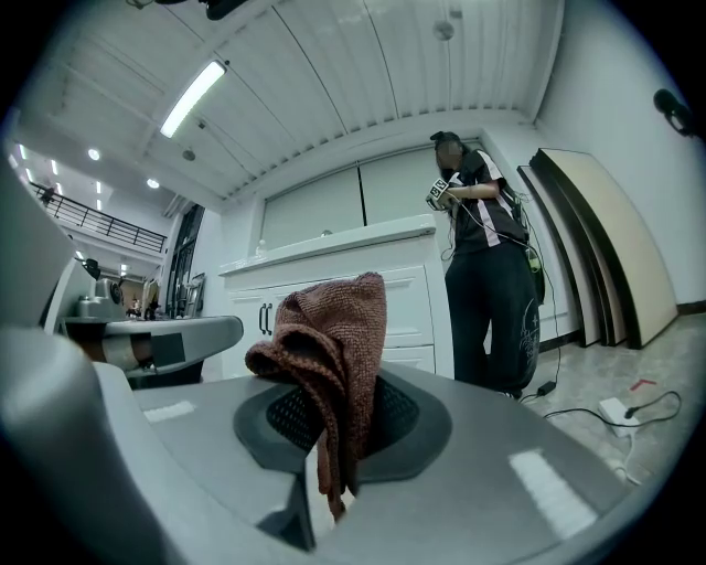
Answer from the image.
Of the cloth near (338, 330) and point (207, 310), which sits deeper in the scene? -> point (207, 310)
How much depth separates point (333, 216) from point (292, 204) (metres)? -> about 0.34 m
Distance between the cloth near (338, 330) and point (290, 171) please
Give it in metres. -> about 2.92 m
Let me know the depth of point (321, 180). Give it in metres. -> about 2.32 m
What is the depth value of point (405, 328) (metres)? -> about 0.45 m
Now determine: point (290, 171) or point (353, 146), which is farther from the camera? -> point (290, 171)
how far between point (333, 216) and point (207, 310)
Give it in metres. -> about 2.88 m
